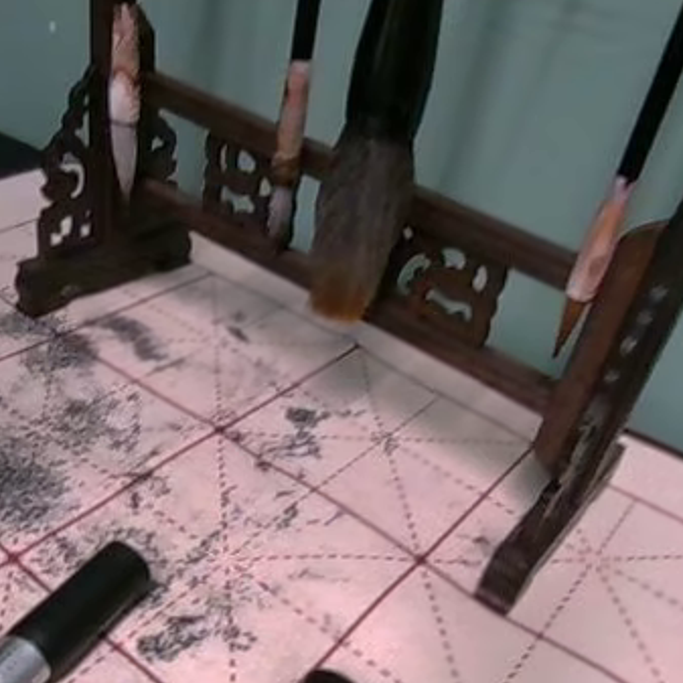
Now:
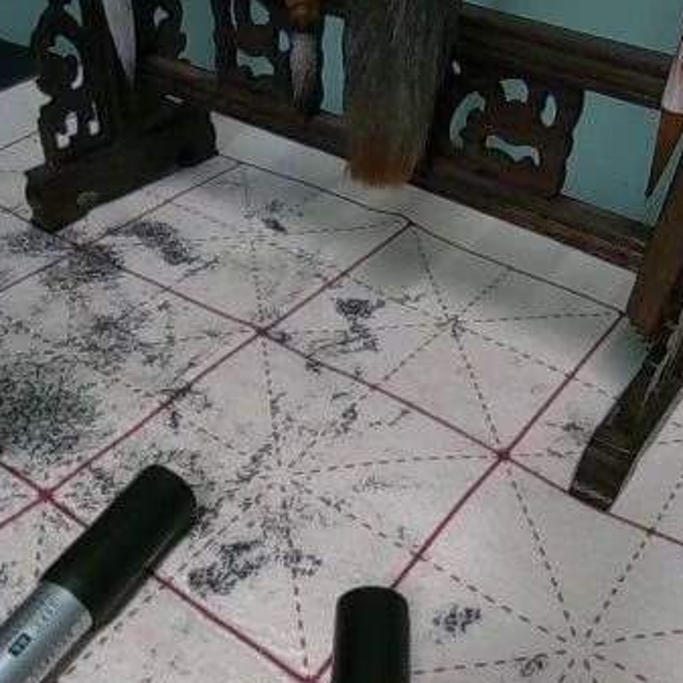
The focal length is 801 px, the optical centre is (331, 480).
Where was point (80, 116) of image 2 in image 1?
[74, 220]
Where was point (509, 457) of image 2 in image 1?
[426, 561]
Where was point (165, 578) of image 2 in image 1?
[116, 642]
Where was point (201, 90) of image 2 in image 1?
[187, 215]
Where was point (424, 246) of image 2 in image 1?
[368, 367]
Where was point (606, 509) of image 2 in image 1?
[504, 614]
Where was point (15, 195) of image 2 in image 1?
[2, 279]
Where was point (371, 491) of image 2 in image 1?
[305, 581]
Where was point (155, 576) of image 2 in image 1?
[107, 640]
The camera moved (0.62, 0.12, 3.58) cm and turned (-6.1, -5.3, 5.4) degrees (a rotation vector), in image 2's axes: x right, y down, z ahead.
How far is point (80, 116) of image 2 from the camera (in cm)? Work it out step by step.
Same point in image 1: (74, 220)
Lens distortion: small
With the camera's turn undone = (74, 220) rotated by (6.1, 5.3, -5.4) degrees = (118, 153)
Shift in x = 118 - 80 = 38 px
Pixels from centre = 118 - 331 = -213 px
Depth = (focal length * move right - pixels from centre * move ahead) / shift = (801 * 0.62 - (-213) * 3.58) / 38 = (496.62 - (-762.54)) / 38 = 1259.16 / 38 = 33.1 cm
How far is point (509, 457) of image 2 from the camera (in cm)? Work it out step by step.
Same point in image 1: (426, 561)
Lens distortion: small
With the camera's turn undone = (426, 561) rotated by (6.1, 5.3, -5.4) degrees = (505, 463)
Shift in y = 463 - 457 = 6 px, too small to triangulate
Estimated depth ≈ 25.3 cm
